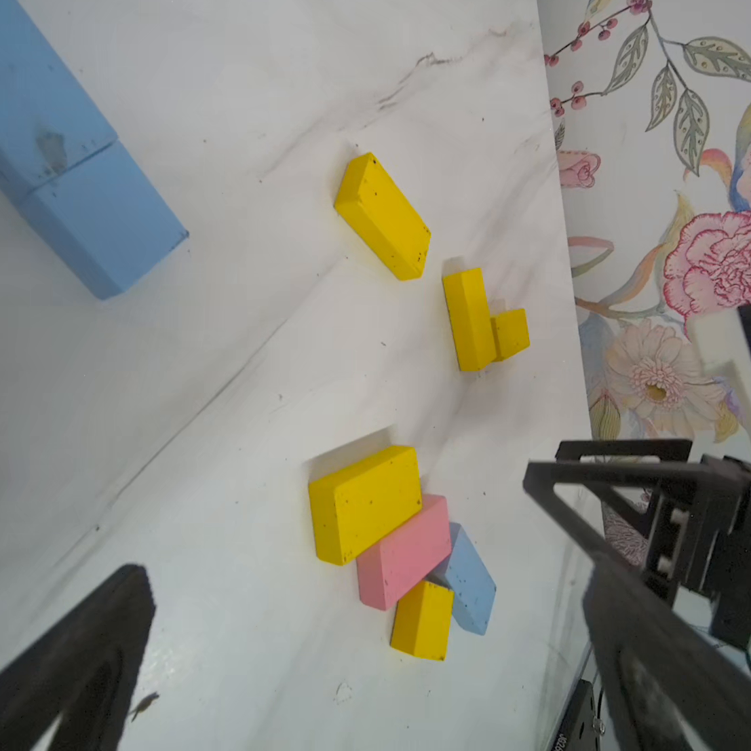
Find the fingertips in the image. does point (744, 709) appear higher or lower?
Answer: lower
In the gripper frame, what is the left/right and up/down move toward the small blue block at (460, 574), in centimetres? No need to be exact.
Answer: right by 5 centimetres, down by 14 centimetres
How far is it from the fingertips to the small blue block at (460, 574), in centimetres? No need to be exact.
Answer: ~18 centimetres
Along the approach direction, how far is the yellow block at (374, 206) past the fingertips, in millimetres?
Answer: ~160 millimetres
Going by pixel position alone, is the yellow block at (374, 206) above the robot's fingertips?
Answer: yes
